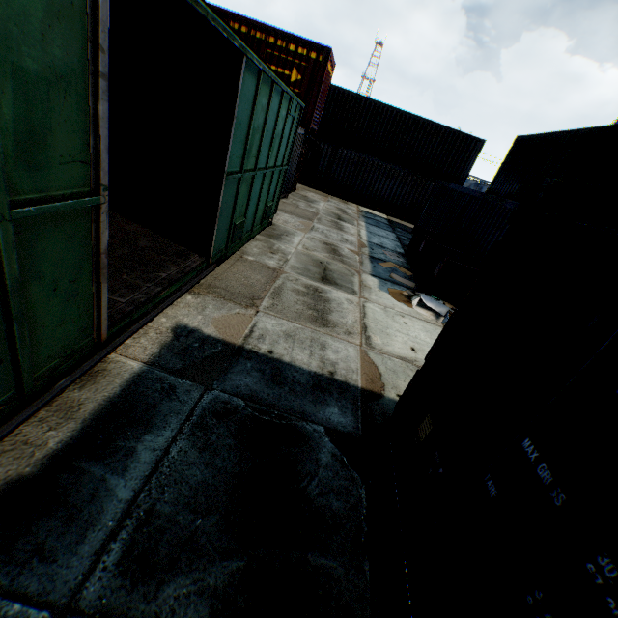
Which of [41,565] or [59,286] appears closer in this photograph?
[41,565]

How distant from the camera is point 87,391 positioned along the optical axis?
120 inches

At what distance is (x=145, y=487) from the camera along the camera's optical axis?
98.0 inches

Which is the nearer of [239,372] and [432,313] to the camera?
[239,372]

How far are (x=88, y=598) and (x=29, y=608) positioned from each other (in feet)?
0.94

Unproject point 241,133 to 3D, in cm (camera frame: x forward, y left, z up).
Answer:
(502, 109, 285)

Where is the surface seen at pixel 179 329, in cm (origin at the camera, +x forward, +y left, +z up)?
(426, 179, -29)

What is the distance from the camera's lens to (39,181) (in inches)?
77.9

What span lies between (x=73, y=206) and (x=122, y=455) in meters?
2.04

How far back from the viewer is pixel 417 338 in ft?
20.7

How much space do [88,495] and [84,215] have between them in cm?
214

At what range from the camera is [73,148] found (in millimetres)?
2141

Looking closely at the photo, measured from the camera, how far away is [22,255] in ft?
6.70

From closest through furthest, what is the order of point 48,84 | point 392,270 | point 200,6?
point 48,84 < point 200,6 < point 392,270

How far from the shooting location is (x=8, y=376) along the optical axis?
225 cm

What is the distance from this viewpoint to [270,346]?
4582 millimetres

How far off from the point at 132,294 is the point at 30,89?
243 centimetres

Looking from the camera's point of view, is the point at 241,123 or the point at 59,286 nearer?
the point at 59,286

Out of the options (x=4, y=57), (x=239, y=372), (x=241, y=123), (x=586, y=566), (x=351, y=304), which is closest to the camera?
(x=586, y=566)

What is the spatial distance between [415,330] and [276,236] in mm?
4989

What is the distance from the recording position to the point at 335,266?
862cm

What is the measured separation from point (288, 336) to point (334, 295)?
224cm

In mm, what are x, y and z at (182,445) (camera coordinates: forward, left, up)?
(2873, 1181, -1270)
